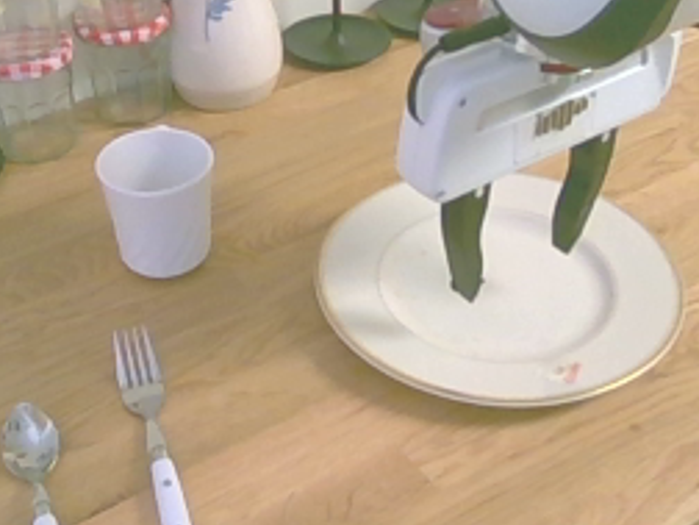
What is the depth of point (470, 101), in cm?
58.3
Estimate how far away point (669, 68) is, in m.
0.670
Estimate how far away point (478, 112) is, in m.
0.596
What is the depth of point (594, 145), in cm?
68.3
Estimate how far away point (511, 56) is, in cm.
59.3
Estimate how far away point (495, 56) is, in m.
0.593
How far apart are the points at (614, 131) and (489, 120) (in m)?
0.123
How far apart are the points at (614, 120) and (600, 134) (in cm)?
1.5
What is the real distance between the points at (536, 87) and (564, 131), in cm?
4.4
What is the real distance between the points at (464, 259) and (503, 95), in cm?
11.8
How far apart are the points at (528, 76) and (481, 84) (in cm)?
3.5
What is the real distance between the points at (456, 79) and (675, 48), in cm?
16.8
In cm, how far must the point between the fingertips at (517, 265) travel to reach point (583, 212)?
5.5
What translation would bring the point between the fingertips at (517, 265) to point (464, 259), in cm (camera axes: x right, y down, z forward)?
-4.1, -0.5, -4.5
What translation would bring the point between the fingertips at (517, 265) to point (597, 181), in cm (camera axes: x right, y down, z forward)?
4.9, -5.4, -1.4
